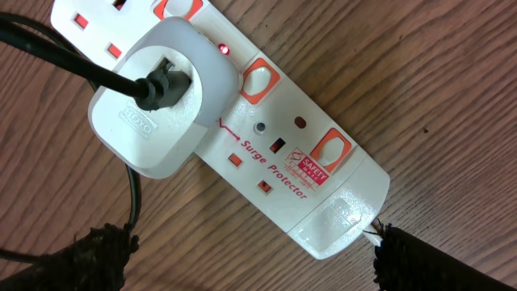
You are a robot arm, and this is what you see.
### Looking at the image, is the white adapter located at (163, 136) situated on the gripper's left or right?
left

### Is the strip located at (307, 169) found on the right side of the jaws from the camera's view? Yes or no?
Yes

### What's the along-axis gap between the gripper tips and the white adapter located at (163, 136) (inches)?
1.2

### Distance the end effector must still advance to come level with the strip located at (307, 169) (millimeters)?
51

